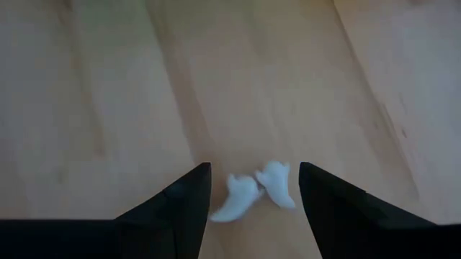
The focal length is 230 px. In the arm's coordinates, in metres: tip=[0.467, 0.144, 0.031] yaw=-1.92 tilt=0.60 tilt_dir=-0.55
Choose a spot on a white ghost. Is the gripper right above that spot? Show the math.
White ghost: pixel (272, 178)
Where the gripper would land: (240, 173)
Error right in the image ≈ 0.019 m
Error up in the image ≈ -0.004 m
Image right, in the arm's axes = (cos(yaw), sin(yaw)) = (cos(-1.92), sin(-1.92)) = (-0.342, -0.940)
Image up, in the arm's axes = (-sin(yaw), cos(yaw)) = (0.940, -0.342)
Move = error right * image right + error up * image up = 0.019 * (-0.342, -0.940) + (-0.004) * (0.940, -0.342) = (-0.010, -0.016) m
New position = tip + move = (0.467, 0.144) + (-0.010, -0.016) = (0.457, 0.128) m
Length of the move = sqrt((-0.010)^2 + (-0.016)^2) = 0.019 m
Lined up (within 0.02 m)? 0.019 < 0.02, so yes
